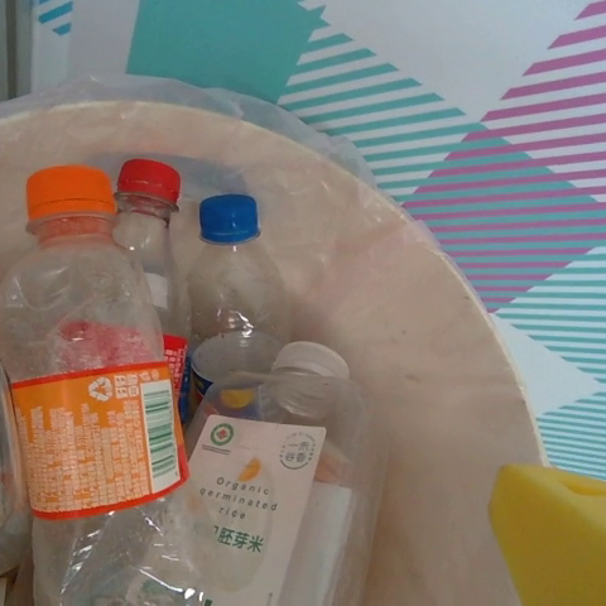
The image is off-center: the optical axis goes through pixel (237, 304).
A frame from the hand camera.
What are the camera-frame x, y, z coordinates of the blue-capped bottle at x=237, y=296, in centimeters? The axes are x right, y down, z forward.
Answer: [0.0, -0.5, 27.1]
